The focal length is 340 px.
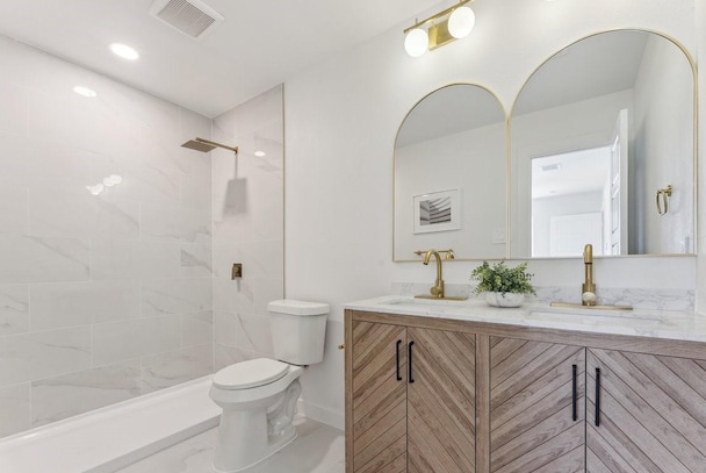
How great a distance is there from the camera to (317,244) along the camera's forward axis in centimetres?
235

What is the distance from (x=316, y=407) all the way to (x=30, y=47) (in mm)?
2926

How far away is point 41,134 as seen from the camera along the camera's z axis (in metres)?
2.16

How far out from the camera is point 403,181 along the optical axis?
196cm

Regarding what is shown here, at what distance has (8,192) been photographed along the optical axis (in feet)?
6.64

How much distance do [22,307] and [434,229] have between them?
2.46 meters

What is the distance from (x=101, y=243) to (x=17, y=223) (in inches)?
17.6

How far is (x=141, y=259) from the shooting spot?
2620 millimetres

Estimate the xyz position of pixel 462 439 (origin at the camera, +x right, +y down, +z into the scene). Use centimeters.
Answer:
(41, 75, 125)

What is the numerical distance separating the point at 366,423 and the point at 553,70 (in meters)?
1.79

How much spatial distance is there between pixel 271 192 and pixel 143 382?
1.71m

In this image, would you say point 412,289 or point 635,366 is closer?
point 635,366

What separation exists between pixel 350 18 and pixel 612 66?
4.34ft

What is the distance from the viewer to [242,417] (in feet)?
5.92

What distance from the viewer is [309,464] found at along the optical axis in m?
1.82

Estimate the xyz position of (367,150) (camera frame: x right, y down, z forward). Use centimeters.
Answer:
(9, -53, 212)

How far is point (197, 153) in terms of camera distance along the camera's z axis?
3.05 metres

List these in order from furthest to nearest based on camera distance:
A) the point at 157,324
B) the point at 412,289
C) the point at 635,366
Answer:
the point at 157,324 → the point at 412,289 → the point at 635,366

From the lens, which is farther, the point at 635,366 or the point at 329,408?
the point at 329,408

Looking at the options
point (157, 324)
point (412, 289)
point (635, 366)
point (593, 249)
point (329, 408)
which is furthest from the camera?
point (157, 324)

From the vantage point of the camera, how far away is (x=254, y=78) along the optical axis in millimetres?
2550

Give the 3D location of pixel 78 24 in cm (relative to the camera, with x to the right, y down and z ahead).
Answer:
(-156, -120, 196)

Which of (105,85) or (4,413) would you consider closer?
(4,413)
